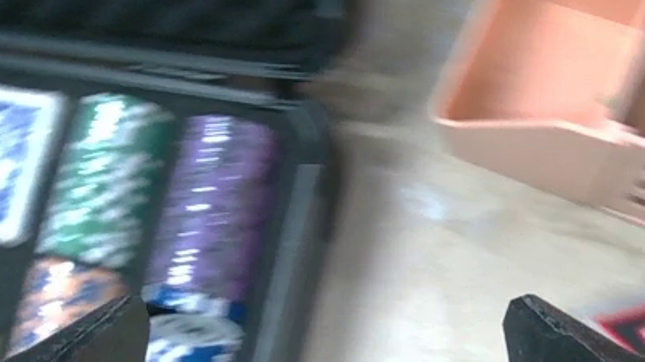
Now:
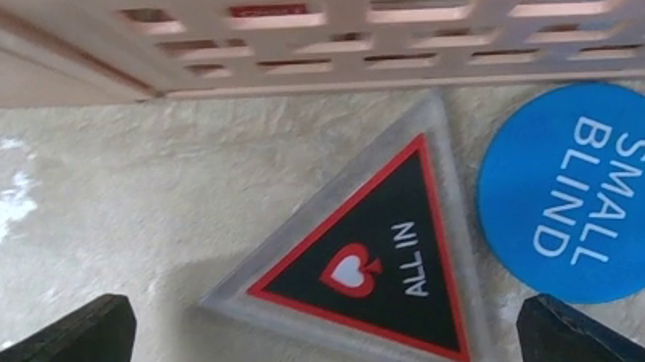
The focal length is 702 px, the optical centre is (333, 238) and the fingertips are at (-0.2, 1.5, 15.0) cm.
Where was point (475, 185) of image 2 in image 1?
out of view
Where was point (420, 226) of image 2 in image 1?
out of view
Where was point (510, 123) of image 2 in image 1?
out of view
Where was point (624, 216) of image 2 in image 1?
out of view
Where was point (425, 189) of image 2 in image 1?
out of view
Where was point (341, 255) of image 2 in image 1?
out of view
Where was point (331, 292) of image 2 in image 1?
[642, 342]
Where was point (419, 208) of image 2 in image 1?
out of view
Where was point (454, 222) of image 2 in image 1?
out of view
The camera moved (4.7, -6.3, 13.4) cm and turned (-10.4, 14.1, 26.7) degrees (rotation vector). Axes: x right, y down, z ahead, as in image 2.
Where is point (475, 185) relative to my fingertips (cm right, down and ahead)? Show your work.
In image 1: out of view, so can't triangulate
Estimated depth ≈ 16.1 cm
Right of the camera = (x - centre x) * depth / focal length = (475 - 333) * 16.1 / 702 = 3.3 cm
Down from the camera = (y - centre y) * depth / focal length = (185 - 238) * 16.1 / 702 = -1.2 cm
From the fingertips = (right, down, depth) - fingertips = (3.3, -1.2, 16.1) - (-0.2, 1.5, 15.0) = (3.5, -2.7, 1.1) cm
If I closed now, would that point be between the fingertips? no
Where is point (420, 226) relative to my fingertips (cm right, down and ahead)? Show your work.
In image 1: out of view, so can't triangulate
Estimated depth ≈ 15.6 cm
Right of the camera = (x - centre x) * depth / focal length = (420 - 333) * 15.6 / 702 = 1.9 cm
Down from the camera = (y - centre y) * depth / focal length = (226 - 238) * 15.6 / 702 = -0.3 cm
From the fingertips = (right, down, depth) - fingertips = (1.9, -0.3, 15.6) - (-0.2, 1.5, 15.0) = (2.1, -1.8, 0.6) cm
If I closed now, would that point be between the fingertips? no
